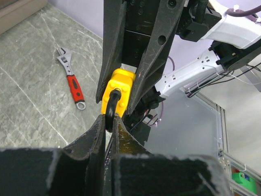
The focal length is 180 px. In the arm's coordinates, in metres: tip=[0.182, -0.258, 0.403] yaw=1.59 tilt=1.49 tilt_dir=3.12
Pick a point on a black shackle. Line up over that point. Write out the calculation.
Black shackle: at (112, 107)
Where the gripper would land: (45, 182)
Error right in the image ≈ -0.002 m
Error up in the image ≈ 0.009 m
Image right, in the arm's axes = (cos(yaw), sin(yaw)) = (cos(1.59), sin(1.59)) = (-0.019, 1.000)
Image up, in the arm's axes = (-sin(yaw), cos(yaw)) = (-1.000, -0.019)
Move = error right × image right + error up × image up = -0.002 × (-0.019, 1.000) + 0.009 × (-1.000, -0.019) = (-0.009, -0.002) m
Target = tip + move = (0.182, -0.258) + (-0.009, -0.002) = (0.173, -0.260) m
Distance to move = √((-0.009)² + (-0.002)²) = 0.009 m
Lined up before moving (within 0.02 m)? 0.009 < 0.02, so yes
